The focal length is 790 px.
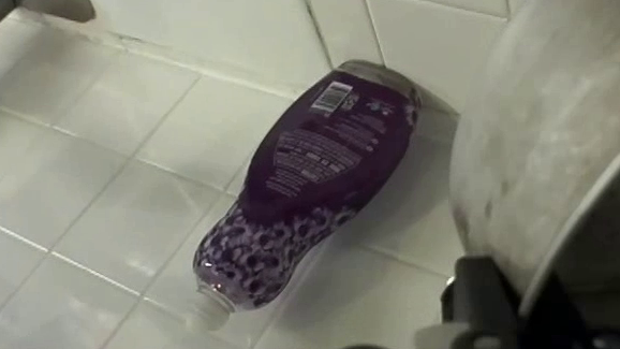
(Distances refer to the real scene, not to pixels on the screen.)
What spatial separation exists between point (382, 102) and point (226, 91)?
20.9cm

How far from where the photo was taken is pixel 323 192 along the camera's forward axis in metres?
0.546

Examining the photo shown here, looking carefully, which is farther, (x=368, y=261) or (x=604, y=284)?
(x=368, y=261)

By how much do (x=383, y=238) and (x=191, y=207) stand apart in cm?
17.4

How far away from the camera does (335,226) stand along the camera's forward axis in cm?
56.3

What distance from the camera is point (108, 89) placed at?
2.589 ft

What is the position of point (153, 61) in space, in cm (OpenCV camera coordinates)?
(-15.2, -11.0, 79.6)

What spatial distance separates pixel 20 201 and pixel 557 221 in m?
0.672

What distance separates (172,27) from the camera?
741mm

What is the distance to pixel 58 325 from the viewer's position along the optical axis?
0.633 m

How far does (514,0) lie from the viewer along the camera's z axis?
47.3 centimetres

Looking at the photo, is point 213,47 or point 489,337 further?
point 213,47

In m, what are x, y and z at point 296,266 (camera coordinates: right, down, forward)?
(-0.009, 0.065, 0.552)

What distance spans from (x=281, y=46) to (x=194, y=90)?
0.126 meters

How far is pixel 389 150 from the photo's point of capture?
566 mm

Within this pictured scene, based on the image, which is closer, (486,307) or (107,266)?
(486,307)

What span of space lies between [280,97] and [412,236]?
0.668 feet

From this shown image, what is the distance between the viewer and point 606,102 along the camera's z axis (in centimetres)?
12.1

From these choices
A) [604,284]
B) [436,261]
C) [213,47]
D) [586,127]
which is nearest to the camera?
[586,127]

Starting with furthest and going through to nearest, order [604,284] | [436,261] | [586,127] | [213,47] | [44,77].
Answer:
1. [44,77]
2. [213,47]
3. [436,261]
4. [604,284]
5. [586,127]

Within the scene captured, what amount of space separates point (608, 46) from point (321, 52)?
519mm

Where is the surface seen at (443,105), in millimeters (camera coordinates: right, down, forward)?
(103, -53, 601)

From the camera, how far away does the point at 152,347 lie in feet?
1.950
